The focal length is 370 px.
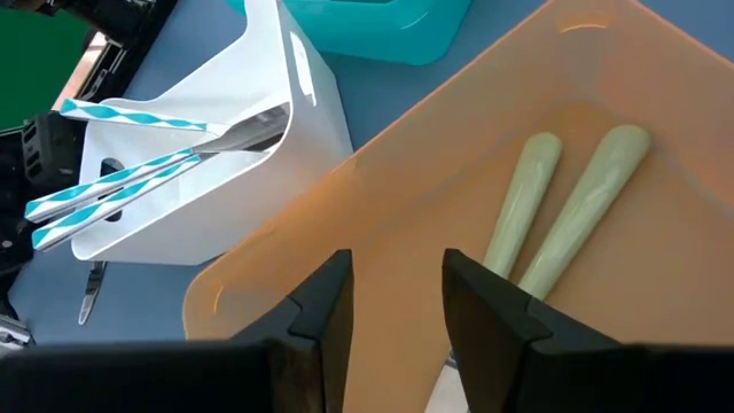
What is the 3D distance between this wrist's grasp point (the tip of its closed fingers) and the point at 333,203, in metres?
0.097

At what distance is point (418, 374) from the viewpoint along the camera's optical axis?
0.200 m

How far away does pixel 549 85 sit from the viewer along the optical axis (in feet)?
0.626

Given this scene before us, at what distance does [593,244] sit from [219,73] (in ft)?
0.903

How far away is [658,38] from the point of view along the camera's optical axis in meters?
0.140

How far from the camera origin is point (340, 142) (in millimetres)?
237

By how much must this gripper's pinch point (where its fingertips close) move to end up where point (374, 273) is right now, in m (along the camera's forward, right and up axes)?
(0.121, -0.004, -0.025)

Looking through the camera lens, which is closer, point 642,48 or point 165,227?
point 642,48

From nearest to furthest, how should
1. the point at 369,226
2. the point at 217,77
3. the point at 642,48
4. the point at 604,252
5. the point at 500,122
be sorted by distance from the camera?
the point at 642,48 < the point at 604,252 < the point at 500,122 < the point at 369,226 < the point at 217,77

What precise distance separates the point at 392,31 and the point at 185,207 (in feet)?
0.519

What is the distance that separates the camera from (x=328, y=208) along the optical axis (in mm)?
202

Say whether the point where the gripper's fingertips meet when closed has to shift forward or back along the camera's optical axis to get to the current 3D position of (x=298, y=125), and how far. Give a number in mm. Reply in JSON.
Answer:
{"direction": "forward", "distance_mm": 80}

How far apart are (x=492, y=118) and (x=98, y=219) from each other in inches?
9.98

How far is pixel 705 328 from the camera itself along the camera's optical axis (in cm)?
15.0

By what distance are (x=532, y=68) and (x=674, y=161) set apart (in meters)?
0.077

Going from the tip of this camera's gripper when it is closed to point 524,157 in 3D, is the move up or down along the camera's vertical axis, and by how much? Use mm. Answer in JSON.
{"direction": "up", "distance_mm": 42}

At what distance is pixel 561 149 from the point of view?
7.58 inches

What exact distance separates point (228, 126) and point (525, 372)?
0.871 feet

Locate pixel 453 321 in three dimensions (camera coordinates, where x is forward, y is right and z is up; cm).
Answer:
(9.1, 2.2, -2.9)

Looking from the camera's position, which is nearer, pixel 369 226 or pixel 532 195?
pixel 532 195

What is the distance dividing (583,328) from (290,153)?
158 millimetres

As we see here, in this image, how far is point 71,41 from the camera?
2.224ft

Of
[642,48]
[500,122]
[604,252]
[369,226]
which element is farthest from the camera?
[369,226]

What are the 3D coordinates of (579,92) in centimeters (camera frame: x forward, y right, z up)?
(19.4, 11.3, 5.8)

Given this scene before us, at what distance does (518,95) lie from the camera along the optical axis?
190 millimetres

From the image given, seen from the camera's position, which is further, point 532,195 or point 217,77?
point 217,77

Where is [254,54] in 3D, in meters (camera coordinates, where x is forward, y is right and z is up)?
(0.277, -0.082, 0.111)
